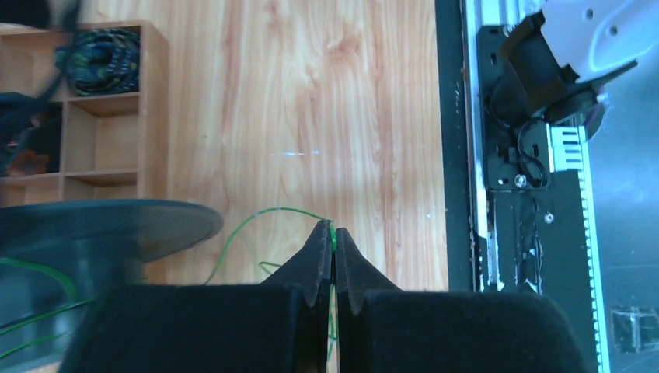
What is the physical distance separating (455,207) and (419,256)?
0.072m

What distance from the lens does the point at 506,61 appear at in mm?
289

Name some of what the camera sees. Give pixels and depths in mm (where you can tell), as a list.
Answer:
- wooden box [100,116]: 402 mm
- black spool [100,225]

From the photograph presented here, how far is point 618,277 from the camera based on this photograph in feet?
1.183

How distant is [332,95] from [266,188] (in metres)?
0.136

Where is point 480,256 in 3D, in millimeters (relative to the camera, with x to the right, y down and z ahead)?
(162, 74, 373)

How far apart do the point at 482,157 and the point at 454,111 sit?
0.066 metres

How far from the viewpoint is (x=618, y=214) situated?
1.215 feet

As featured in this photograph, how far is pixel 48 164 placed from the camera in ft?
1.143

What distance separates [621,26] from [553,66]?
4.7cm

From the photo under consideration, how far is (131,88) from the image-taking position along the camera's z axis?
0.366 meters

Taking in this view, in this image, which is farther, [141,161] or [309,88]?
[309,88]

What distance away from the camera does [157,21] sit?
425 millimetres

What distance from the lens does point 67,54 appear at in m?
0.347

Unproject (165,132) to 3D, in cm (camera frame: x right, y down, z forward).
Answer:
(-20.3, -6.9, 39.9)

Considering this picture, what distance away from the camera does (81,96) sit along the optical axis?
1.211ft

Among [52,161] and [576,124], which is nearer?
[52,161]

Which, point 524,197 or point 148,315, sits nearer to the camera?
point 148,315
